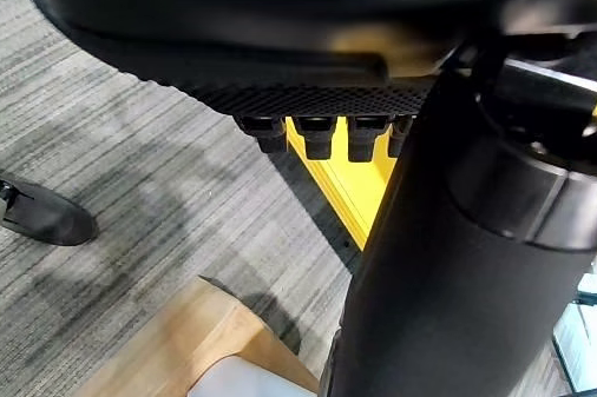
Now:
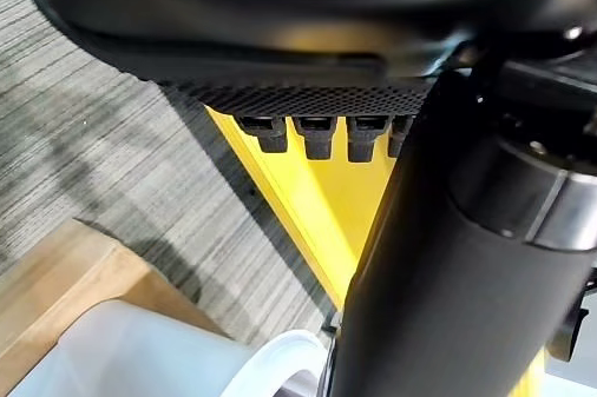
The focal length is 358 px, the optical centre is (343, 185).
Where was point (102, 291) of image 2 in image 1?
[223, 347]
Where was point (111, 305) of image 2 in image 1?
[231, 361]
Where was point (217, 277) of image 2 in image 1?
[315, 329]
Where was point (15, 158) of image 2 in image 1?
[157, 226]
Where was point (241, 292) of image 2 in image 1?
hidden
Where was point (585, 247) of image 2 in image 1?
on the gripper
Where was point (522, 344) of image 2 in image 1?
on the gripper
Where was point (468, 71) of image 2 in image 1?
on the gripper
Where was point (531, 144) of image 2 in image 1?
on the gripper
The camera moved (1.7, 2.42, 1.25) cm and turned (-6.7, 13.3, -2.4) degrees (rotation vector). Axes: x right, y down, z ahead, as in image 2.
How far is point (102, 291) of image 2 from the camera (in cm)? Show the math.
In image 1: (223, 347)
Lens distortion: small
With the camera's turn undone = (223, 347) rotated by (6.7, -13.3, 2.4) degrees = (123, 307)
Parallax in x = 123 - 102 = 21 px
Pixels from centre = 123 - 343 = -220 px
Depth = (focal length · move right - pixels from centre · move ahead) / parallax = (358 · 1.7 - (-220) · 1.25) / 21 = (608.6 - (-275)) / 21 = 883.6 / 21 = 42.1 cm
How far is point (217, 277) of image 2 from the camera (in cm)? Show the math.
In image 1: (315, 329)
Lens distortion: small
With the camera's turn undone = (315, 329) rotated by (6.7, -13.3, 2.4) degrees = (226, 285)
Parallax in x = 226 - 217 = 9 px, too small to triangulate
Depth by eye ≈ 74.9 cm
